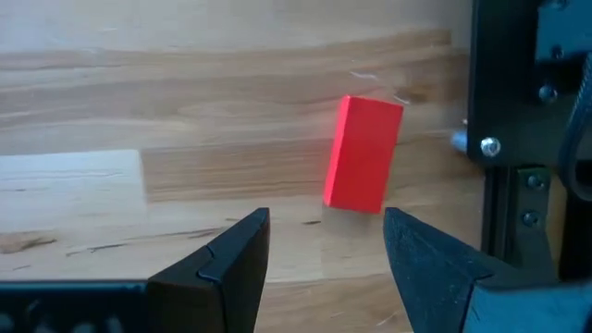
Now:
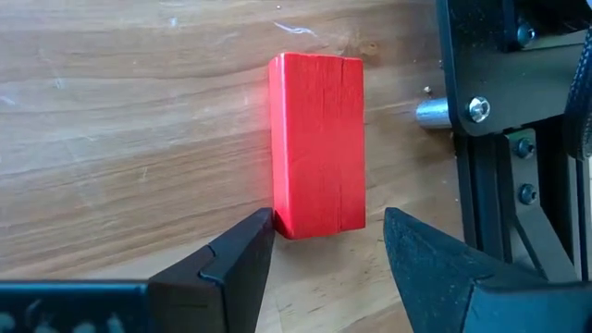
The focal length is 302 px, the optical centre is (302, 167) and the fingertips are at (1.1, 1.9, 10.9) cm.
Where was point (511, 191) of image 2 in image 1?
[515, 213]
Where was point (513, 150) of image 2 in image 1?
[522, 182]
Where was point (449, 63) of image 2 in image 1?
[470, 110]
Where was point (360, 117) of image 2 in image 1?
[392, 139]
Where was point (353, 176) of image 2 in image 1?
[379, 178]
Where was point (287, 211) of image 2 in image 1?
[331, 191]
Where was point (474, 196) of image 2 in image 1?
[492, 211]
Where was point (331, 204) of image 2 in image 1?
[360, 193]
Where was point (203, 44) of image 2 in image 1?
[300, 84]
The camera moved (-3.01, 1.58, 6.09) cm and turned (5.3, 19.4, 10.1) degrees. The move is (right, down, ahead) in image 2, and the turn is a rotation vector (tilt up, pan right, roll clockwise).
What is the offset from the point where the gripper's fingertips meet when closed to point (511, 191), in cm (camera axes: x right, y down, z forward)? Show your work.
In image 1: (515, 213)
Lens distortion: small
Corrected for the turn = (515, 213) rotated by (-5.3, -19.4, -10.1) degrees = (395, 208)
Parallax in x = 395 - 511 = -116 px
Pixels from centre = 395 - 302 = 93 px
Depth = (focal length * move right - pixels from centre * move ahead) / parallax = (302 * (-3.01) - 93 * 6.09) / (-116) = (-909.02 - 566.37) / (-116) = -1475.39 / (-116) = 12.7 cm
Right of the camera = (x - centre x) * depth / focal length = (511 - 302) * 12.7 / 302 = 8.8 cm
Down from the camera = (y - centre y) * depth / focal length = (191 - 167) * 12.7 / 302 = 1.0 cm
From the fingertips = (right, down, depth) - fingertips = (8.8, 1.0, 12.7) - (1.1, 1.9, 10.9) = (7.7, -0.9, 1.8) cm
Between the fingers? no
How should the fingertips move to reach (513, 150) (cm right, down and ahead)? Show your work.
In image 1: (522, 182)
Lens distortion: small
Corrected for the turn = (522, 182) rotated by (-5.3, -19.4, -10.1) degrees = (395, 181)
Parallax in x = 395 - 513 = -118 px
Pixels from centre = 395 - 302 = 93 px
Depth = (focal length * move right - pixels from centre * move ahead) / parallax = (302 * (-3.01) - 93 * 6.09) / (-118) = (-909.02 - 566.37) / (-118) = -1475.39 / (-118) = 12.5 cm
Right of the camera ~ 8.9 cm
Down from the camera ~ -0.7 cm
From the fingertips = (right, down, depth) - fingertips = (8.9, -0.7, 12.5) - (1.1, 1.9, 10.9) = (7.8, -2.6, 1.6) cm
Between the fingers? no
